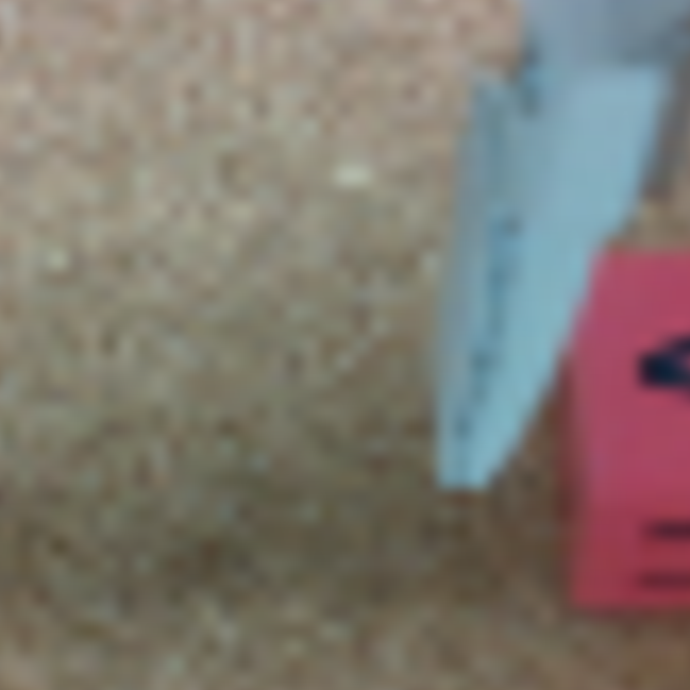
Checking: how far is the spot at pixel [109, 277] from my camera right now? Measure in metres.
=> 0.263 metres from the camera.
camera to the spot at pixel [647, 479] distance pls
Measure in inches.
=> I'd estimate 8.1 inches.
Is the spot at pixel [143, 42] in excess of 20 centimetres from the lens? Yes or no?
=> Yes.
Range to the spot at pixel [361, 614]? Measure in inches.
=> 9.3 inches from the camera.
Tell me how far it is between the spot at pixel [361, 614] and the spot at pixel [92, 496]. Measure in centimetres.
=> 4.1 centimetres
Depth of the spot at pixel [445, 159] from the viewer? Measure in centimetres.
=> Close to 27.2 centimetres.
